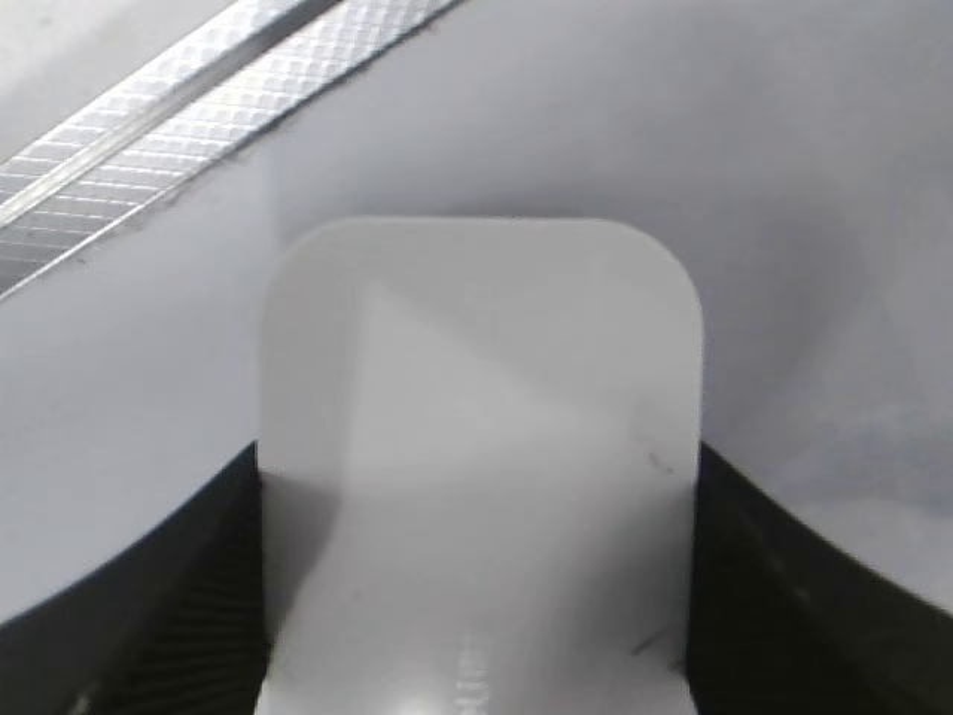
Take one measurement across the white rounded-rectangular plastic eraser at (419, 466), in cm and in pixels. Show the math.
Physical size ≈ 6.1 cm
Endpoints: (261, 466), (696, 466)
Size in the image = 696 − 261 = 435 px
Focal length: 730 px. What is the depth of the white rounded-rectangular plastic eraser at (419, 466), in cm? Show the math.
Depth = focal length × physical size / size in the image = 730 × 6.1 / 435 = 10.2 cm
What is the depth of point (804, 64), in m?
0.117
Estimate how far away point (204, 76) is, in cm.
11.4
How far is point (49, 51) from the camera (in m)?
0.118
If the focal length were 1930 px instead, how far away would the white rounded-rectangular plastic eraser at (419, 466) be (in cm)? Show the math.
Depth = focal length × physical size / size in the image = 1930 × 6.1 / 435 = 27.1 cm
